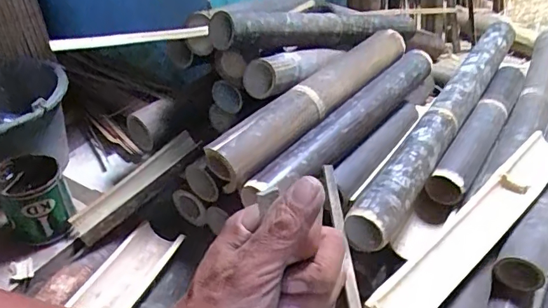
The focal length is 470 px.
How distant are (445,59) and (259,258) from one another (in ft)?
4.162

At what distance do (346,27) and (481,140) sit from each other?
13.19 inches

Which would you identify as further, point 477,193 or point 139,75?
point 139,75

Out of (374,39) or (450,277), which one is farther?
(374,39)

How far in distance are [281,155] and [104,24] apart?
1.910ft

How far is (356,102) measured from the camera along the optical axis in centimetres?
76.4

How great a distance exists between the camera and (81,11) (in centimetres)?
100.6

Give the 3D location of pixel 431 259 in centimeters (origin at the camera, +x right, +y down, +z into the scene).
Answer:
(21.8, 14.6, 65.4)

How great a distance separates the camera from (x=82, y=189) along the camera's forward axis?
0.857 meters

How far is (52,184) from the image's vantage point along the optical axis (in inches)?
28.17

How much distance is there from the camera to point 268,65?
2.319 ft

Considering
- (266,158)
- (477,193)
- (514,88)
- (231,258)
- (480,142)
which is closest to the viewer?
(231,258)

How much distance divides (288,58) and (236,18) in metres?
0.112

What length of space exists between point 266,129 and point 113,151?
0.424 m

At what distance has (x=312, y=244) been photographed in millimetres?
273

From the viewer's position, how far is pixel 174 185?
83.8 cm

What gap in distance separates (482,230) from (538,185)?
120 millimetres

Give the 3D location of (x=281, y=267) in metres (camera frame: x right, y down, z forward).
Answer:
(0.004, 0.063, 0.262)

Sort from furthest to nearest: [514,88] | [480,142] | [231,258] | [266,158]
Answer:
[514,88], [480,142], [266,158], [231,258]

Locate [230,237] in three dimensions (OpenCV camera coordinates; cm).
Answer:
(-2.6, 5.0, 28.5)

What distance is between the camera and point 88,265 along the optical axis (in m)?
0.719

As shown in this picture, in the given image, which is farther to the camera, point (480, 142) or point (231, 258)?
point (480, 142)

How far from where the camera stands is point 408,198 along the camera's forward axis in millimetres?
644
